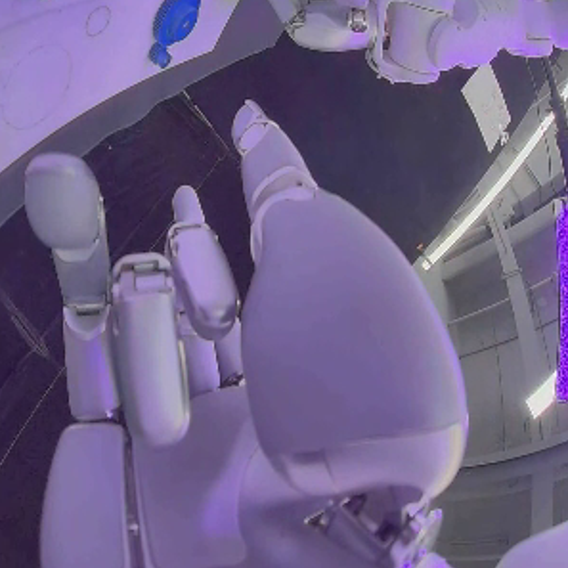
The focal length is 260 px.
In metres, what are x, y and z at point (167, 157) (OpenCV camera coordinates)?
(-0.378, -0.320, 0.731)

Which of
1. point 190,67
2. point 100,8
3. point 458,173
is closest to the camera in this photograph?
point 100,8

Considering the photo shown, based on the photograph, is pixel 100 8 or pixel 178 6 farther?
pixel 178 6

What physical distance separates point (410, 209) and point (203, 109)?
943 mm

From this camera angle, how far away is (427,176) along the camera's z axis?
1000 mm

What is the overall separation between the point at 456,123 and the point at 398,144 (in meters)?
0.308

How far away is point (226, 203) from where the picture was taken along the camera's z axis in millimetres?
872

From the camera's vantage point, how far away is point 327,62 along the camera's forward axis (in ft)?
2.707

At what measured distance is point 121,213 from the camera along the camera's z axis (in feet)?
2.084

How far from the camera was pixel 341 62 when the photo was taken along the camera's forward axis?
0.824 m

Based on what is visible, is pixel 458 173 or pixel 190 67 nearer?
pixel 190 67

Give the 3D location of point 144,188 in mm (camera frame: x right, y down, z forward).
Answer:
(-424, -223, 681)

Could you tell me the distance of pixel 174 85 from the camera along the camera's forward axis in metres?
0.326

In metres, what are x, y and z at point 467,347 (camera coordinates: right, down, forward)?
(2.058, 0.636, 2.499)

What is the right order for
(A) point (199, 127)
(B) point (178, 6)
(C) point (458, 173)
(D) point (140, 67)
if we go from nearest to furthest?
(B) point (178, 6) → (D) point (140, 67) → (A) point (199, 127) → (C) point (458, 173)

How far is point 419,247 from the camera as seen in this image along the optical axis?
3.692 feet

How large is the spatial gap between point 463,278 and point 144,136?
118.16 inches

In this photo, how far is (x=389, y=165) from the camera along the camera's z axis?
985 mm

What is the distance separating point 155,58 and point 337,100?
0.857 meters

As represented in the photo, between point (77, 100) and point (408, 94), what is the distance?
1.117 m

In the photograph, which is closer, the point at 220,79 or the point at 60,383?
the point at 60,383

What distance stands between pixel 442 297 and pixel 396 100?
2120mm

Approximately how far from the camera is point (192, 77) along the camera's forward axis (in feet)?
1.173
